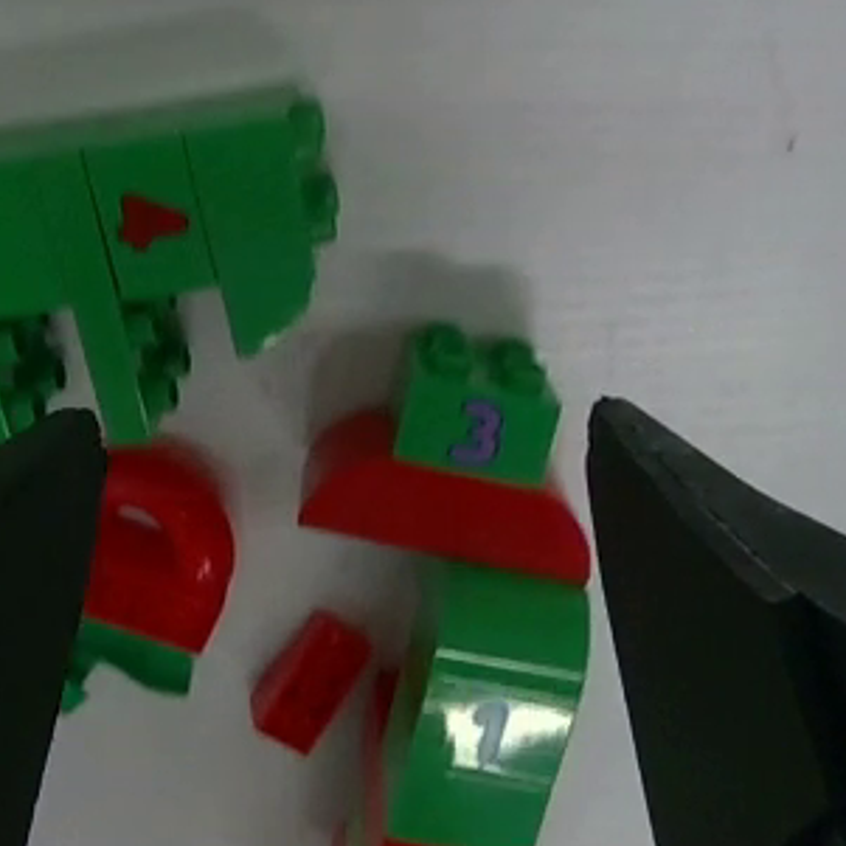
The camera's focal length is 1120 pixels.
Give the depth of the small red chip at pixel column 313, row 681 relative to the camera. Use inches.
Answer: I'd estimate 11.0 inches.
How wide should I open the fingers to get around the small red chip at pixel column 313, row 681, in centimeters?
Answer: That'd be about 2.0 centimeters.
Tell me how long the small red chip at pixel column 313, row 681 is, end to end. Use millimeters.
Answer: About 36 millimeters.
